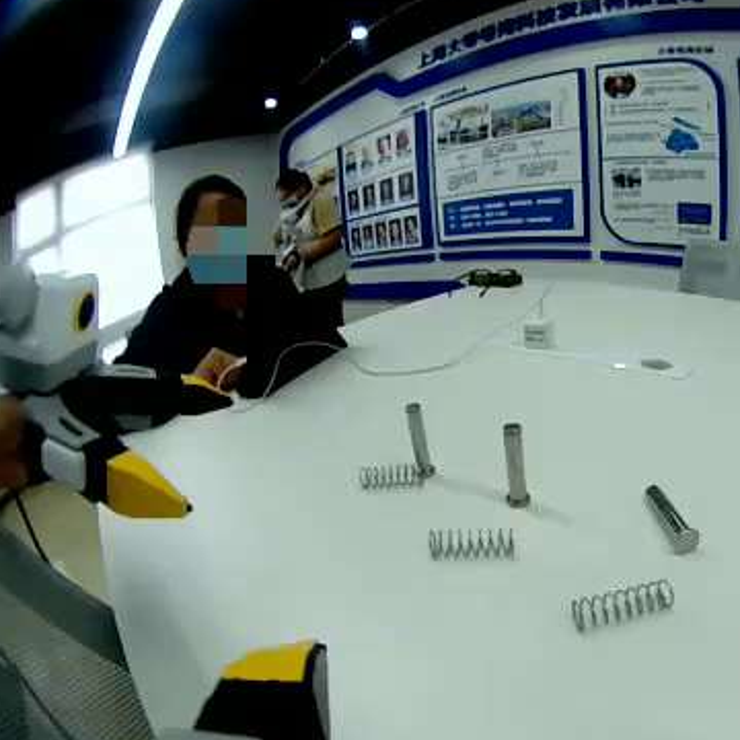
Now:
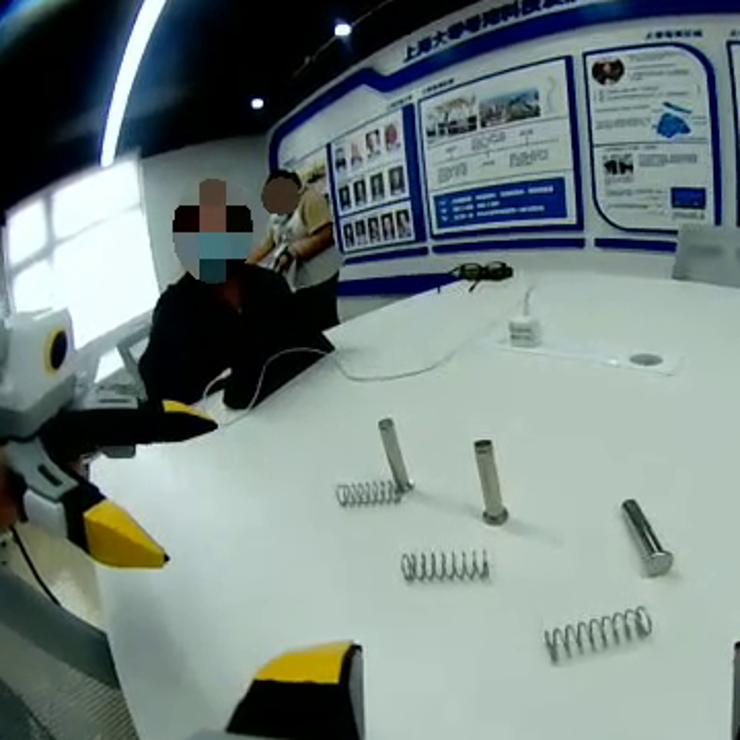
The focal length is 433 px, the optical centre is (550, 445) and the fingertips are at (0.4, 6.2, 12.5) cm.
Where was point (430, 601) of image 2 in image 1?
[454, 576]
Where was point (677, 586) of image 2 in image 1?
[703, 562]
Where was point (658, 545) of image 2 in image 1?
[685, 525]
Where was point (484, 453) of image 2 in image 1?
[512, 436]
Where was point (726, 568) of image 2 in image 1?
out of view
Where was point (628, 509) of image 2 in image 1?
[652, 494]
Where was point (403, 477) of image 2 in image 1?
[427, 461]
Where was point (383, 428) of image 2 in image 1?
[409, 412]
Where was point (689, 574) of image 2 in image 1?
[713, 551]
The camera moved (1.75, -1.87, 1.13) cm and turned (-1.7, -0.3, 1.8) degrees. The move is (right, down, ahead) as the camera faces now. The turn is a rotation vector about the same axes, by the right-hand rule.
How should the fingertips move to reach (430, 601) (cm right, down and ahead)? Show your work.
In image 1: (454, 576)
Lens distortion: too large to triangulate
Depth by eye ≈ 22.5 cm
Right of the camera ≈ -6.7 cm
Down from the camera ≈ 8.8 cm
From the fingertips = (right, down, depth) − fingertips = (-6.7, 8.8, 22.5) − (0.4, 6.2, 12.5) = (-7.1, 2.6, 10.0) cm
Between the fingers? no
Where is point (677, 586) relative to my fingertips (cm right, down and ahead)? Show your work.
In image 1: (703, 562)
Lens distortion: small
Without the rotation = (703, 562) rotated by (1.7, 0.3, -1.8) degrees = (708, 544)
Disparity in y = 544 − 586 = -42 px
Pixels from centre = 544 − 445 = 99 px
Depth = (focal length × move down − pixels from centre × move ahead) / disparity = (433 × (-1.87) − 99 × 1.13) / (-42) = (-809.71 − 111.87) / (-42) = -921.58 / (-42) = 21.9 cm
Right of the camera ≈ 6.9 cm
Down from the camera ≈ 7.7 cm
From the fingertips = (right, down, depth) − fingertips = (6.9, 7.7, 21.9) − (0.4, 6.2, 12.5) = (6.5, 1.5, 9.4) cm
Between the fingers? no
